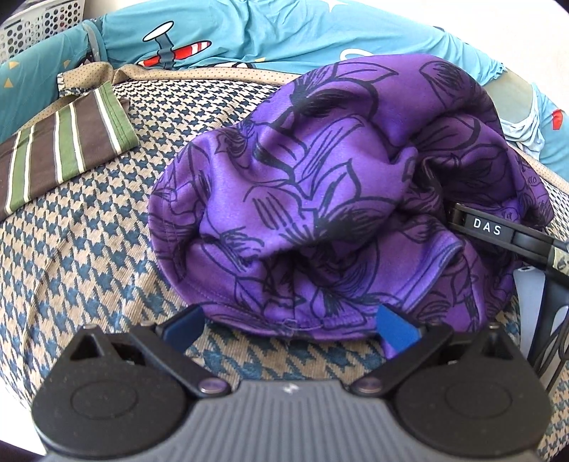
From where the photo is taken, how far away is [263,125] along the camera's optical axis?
15.2 centimetres

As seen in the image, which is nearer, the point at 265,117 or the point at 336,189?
the point at 336,189

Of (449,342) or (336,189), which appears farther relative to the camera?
(336,189)

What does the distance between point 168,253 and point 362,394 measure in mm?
138

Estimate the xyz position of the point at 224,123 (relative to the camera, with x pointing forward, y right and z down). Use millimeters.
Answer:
(287, -79, -145)

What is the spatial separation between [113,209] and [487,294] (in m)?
0.319

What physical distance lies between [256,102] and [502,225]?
1.074 ft

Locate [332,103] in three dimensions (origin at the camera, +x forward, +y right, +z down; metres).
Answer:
(0.137, 0.024, -0.082)

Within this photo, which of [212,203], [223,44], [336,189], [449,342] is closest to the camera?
[449,342]

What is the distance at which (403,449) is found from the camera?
0.038 metres

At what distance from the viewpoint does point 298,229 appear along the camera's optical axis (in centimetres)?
13.3

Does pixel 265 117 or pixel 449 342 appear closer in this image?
pixel 449 342

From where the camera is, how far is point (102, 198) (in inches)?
8.10

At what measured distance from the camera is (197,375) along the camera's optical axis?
0.064 metres

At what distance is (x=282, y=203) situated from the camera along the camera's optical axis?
14.2 centimetres

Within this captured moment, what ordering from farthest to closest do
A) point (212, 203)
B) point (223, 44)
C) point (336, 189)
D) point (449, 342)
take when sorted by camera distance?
point (223, 44) → point (212, 203) → point (336, 189) → point (449, 342)

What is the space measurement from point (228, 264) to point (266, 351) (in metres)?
0.057

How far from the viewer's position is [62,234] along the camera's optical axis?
0.169 metres

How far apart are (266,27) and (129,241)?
0.407 metres

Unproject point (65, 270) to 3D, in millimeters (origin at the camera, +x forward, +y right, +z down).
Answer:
(153, -179, 21)

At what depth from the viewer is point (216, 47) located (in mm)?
362

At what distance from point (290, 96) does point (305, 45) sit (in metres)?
0.328

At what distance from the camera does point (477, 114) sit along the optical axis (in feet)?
0.535
